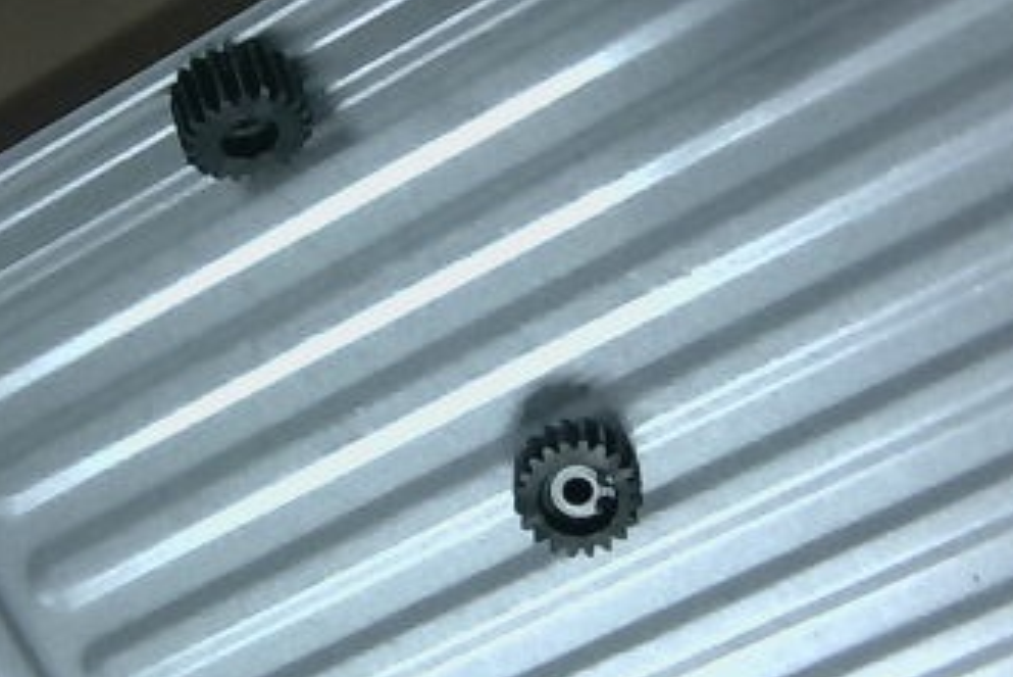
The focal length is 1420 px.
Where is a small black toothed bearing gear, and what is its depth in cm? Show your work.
Location: (576, 479)
Edge pixels: (578, 421), (578, 552)
Apparent span = 552 - 421 = 131 px
True span ≈ 2.2 cm
Depth = focal length × true span / apparent span = 1420 × 2.2 / 131 = 23.8 cm
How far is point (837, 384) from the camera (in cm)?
23.8
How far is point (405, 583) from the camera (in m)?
0.254
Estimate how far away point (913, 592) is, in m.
0.243
